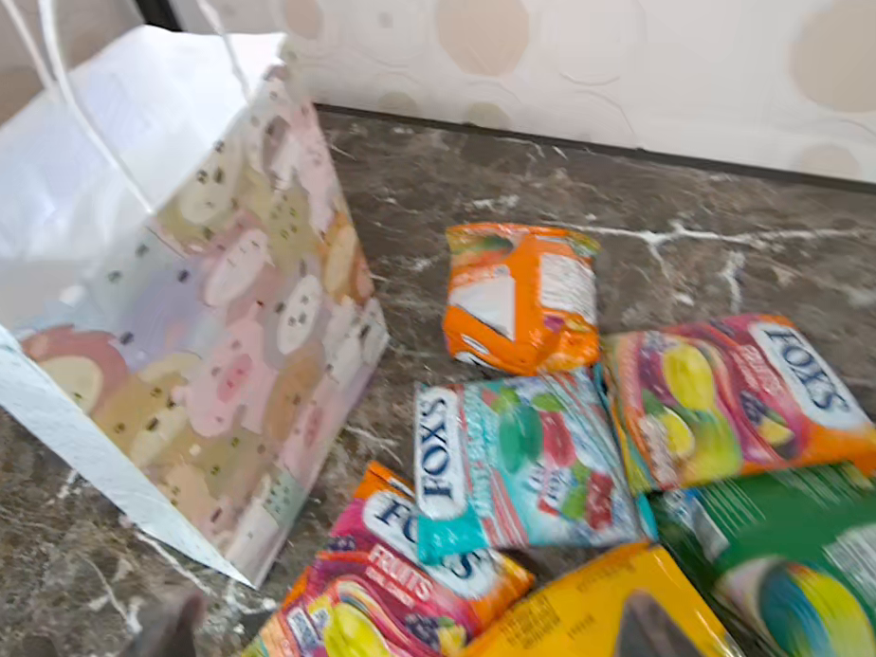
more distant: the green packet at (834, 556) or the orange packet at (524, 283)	The orange packet
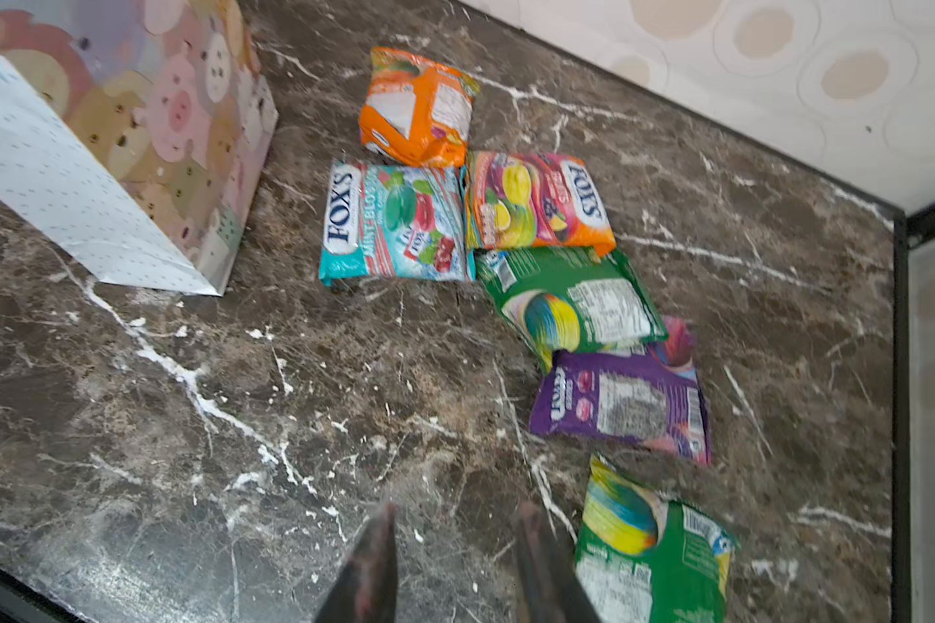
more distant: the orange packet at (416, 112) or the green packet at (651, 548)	The orange packet
